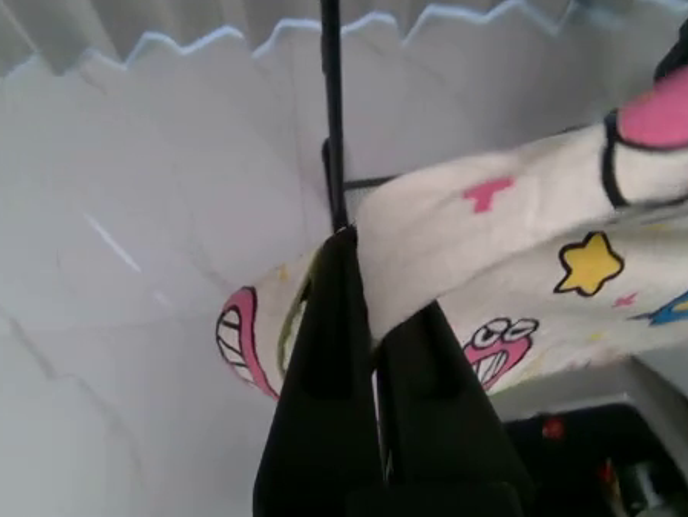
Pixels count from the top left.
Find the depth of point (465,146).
Estimated at 48.7 inches.
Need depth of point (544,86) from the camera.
It's 51.8 inches away.
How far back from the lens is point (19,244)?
I'd estimate 43.5 inches.
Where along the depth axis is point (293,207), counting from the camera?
That's 45.9 inches.
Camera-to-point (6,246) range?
43.4 inches or so.
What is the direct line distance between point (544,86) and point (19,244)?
Around 53.3 inches.
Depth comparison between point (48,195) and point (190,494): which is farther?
Point (48,195) is farther.
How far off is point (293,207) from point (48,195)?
Around 23.4 inches.
